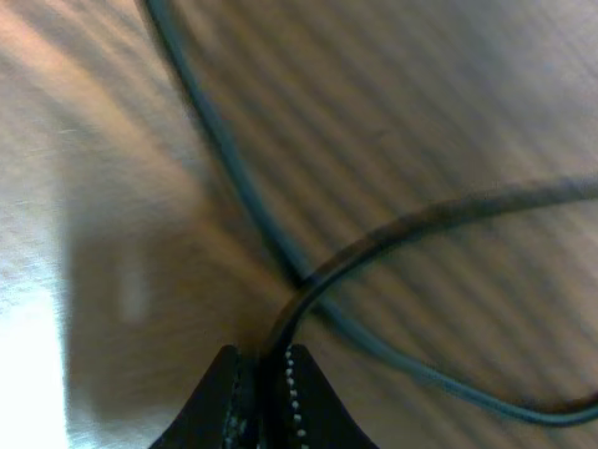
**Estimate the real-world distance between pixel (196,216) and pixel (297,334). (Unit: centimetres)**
Approx. 4.0 centimetres

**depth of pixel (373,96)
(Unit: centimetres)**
Approx. 10.9 centimetres

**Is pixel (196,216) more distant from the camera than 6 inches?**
No

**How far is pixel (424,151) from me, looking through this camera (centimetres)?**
Approx. 11.5 centimetres

